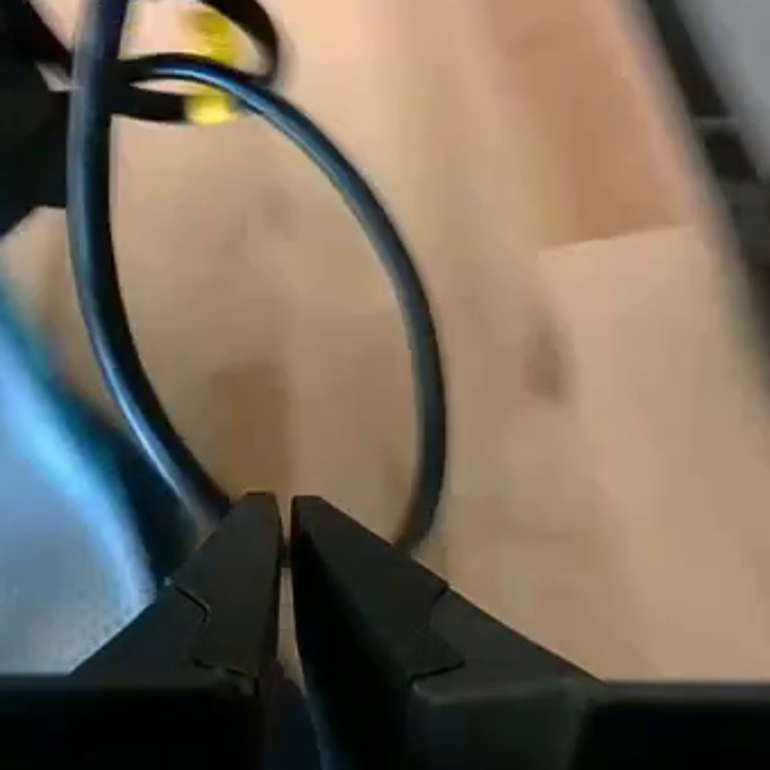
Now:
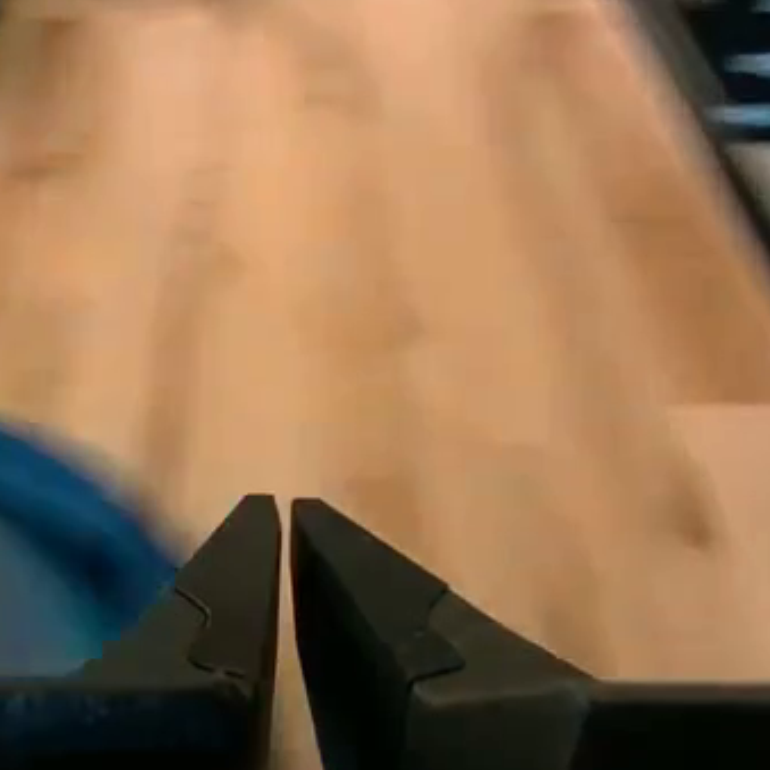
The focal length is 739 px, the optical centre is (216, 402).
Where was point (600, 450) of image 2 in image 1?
[462, 308]
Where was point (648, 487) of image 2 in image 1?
[508, 340]
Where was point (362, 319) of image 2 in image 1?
[232, 202]
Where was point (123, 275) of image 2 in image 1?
hidden
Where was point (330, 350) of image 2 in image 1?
[201, 241]
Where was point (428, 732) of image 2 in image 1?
on the gripper
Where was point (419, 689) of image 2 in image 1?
on the gripper
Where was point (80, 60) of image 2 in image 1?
out of view
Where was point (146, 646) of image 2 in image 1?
on the gripper
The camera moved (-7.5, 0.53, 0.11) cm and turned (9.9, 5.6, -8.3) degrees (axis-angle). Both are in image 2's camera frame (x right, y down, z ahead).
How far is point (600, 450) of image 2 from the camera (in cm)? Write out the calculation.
Same point in image 1: (462, 308)
Lens distortion: small
Corrected for the turn = (462, 308) rotated by (-9.9, -5.6, 8.3) degrees = (385, 467)
Shift in x = 385 − 600 = -215 px
Pixels from centre = 385 − 216 = 169 px
Depth = (focal length × move right − pixels from centre × move ahead) ÷ shift = (739 × (-7.5) − 169 × 0.11) ÷ (-215) = (-5542.5 − 18.59) ÷ (-215) = -5561.09 ÷ (-215) = 25.9 cm
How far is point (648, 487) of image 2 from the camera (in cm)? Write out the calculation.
Same point in image 1: (508, 340)
Lens distortion: small
Corrected for the turn = (508, 340) rotated by (-9.9, -5.6, 8.3) degrees = (425, 504)
Shift in x = 425 − 648 = -223 px
Pixels from centre = 425 − 216 = 209 px
Depth = (focal length × move right − pixels from centre × move ahead) ÷ shift = (739 × (-7.5) − 209 × 0.11) ÷ (-223) = (-5542.5 − 22.99) ÷ (-223) = -5565.49 ÷ (-223) = 25.0 cm
